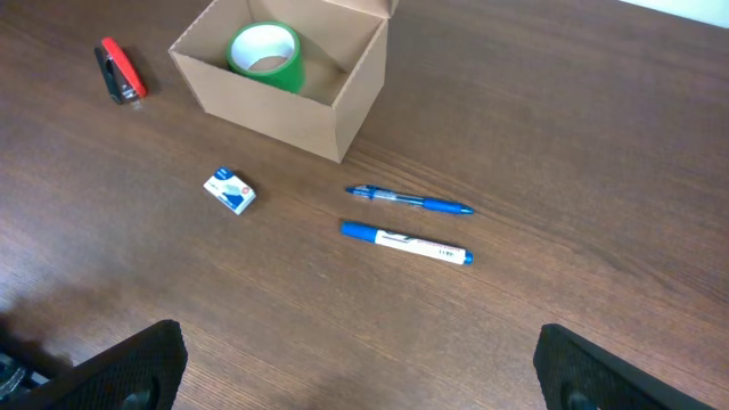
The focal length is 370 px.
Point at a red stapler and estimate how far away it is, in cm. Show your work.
Position in the image: (117, 68)
Endpoints: (104, 78), (131, 63)
Size in the image = √((131 − 104)² + (78 − 63)²) = 31 px
Physical size ≈ 4.0 cm
Distance from the camera = focal length × physical size / size in the image = 370 × 4.0 / 31 = 47.7 cm
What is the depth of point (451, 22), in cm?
53.5
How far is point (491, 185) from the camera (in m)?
0.425
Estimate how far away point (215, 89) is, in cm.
40.5
